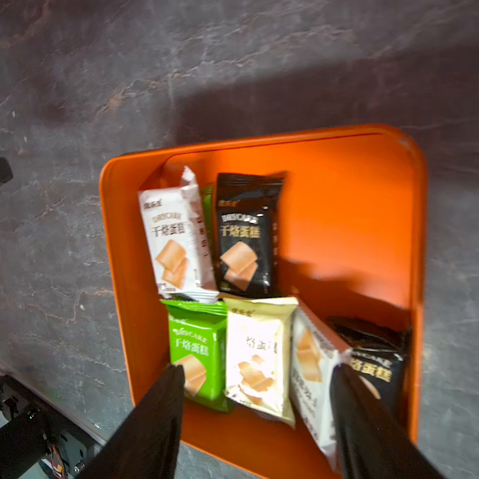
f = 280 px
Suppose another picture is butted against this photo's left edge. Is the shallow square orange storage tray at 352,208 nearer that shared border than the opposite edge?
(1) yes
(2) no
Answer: 2
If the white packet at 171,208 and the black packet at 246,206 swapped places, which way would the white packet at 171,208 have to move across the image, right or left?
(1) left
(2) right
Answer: 2
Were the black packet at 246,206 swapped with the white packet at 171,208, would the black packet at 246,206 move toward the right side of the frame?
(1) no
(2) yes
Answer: 1
